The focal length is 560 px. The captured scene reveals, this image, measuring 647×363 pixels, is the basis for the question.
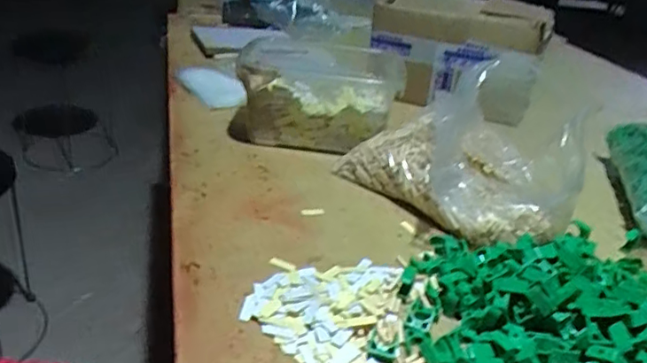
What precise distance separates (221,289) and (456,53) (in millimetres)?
640

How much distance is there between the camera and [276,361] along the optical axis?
0.457m

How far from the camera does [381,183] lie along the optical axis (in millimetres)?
713

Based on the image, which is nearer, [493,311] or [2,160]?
[493,311]

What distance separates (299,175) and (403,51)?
0.357m

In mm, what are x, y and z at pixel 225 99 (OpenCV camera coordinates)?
(-159, -133, 914)

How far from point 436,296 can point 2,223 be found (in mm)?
1124

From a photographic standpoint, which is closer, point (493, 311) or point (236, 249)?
point (493, 311)

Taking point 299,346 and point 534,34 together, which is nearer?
point 299,346

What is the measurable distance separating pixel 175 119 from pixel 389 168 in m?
0.318

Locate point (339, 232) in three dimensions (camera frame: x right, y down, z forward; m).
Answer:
(0.018, 0.058, 0.636)

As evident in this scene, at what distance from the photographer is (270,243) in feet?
1.966

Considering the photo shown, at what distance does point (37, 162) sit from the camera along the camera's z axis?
1.911m

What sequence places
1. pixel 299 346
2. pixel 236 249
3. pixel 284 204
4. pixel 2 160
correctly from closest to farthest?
pixel 299 346
pixel 236 249
pixel 284 204
pixel 2 160

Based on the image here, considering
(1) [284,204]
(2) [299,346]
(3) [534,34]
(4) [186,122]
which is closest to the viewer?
(2) [299,346]

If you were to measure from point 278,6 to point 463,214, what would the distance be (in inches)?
36.20

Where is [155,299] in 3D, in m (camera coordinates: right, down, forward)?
(-0.499, 0.351, 1.668)

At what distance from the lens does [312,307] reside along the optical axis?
50.7 centimetres

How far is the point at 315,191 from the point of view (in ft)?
2.364

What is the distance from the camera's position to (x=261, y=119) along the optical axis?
2.625ft

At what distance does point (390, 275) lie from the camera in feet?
1.868

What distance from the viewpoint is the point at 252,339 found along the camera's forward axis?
47.6 cm

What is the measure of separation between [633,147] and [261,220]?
528mm
